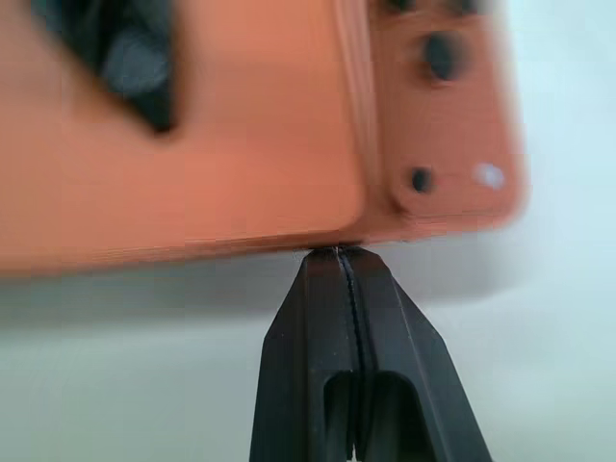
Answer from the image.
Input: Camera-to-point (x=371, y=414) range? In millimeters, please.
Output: 60
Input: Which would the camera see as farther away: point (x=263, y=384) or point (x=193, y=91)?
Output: point (x=193, y=91)
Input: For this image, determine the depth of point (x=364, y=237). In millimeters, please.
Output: 89
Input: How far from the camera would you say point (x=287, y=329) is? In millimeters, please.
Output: 67
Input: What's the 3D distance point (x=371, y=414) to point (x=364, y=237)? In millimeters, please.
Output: 40
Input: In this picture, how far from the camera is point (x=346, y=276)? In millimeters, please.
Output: 76
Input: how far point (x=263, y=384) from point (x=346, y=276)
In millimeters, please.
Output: 27
